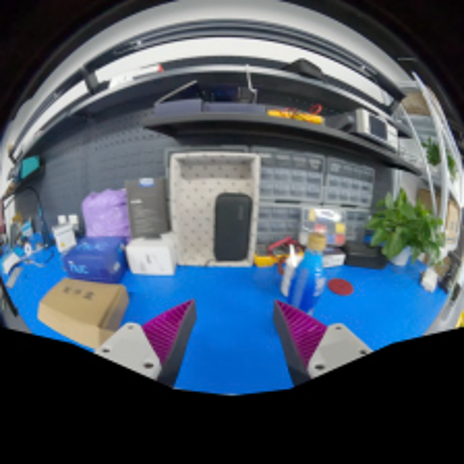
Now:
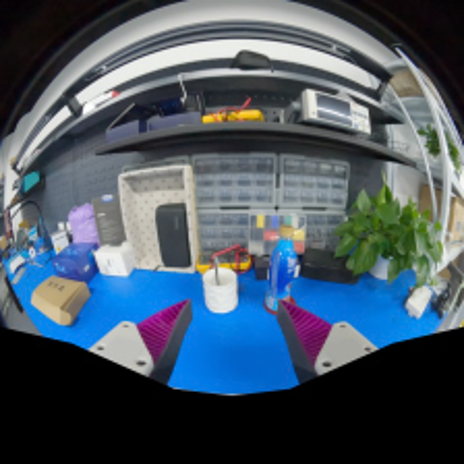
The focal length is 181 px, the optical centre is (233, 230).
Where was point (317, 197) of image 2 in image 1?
[351, 197]
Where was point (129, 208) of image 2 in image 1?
[178, 195]
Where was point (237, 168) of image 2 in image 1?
[292, 165]
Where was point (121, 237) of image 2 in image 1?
[160, 228]
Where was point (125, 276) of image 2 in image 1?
[169, 274]
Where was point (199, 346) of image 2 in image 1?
hidden
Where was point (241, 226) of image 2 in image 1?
[291, 220]
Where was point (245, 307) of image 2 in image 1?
hidden
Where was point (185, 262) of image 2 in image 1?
[241, 255]
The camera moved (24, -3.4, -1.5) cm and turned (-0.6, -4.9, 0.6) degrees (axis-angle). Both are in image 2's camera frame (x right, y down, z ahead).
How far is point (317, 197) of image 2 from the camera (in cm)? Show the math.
Same point in image 1: (351, 197)
Lens distortion: too large to triangulate
Depth: about 59.2 cm
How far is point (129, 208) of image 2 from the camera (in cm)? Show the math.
Same point in image 1: (178, 195)
Lens distortion: too large to triangulate
Depth: about 55.6 cm
